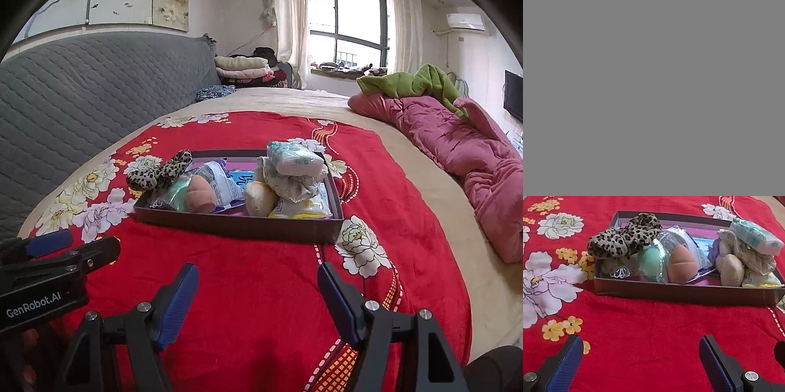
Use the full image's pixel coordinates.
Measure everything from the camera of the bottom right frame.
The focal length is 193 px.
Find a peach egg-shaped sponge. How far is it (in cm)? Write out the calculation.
Pixel: (683, 264)
Endpoints: (681, 284), (685, 247)
Apparent size = sqrt((685 - 681)**2 + (284 - 247)**2) = 37 px
Physical size ~ 4.7 cm
Depth = focal length * physical size / apparent size = 193 * 4.7 / 37 = 24.5 cm
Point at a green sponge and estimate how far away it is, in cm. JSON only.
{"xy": [651, 263], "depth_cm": 24.2}
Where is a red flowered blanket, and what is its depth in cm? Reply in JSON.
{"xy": [633, 371], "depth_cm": 19.1}
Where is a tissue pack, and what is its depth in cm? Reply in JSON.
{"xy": [755, 235], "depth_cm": 22.7}
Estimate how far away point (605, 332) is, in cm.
22.0
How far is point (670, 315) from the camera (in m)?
0.24
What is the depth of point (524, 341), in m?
0.20
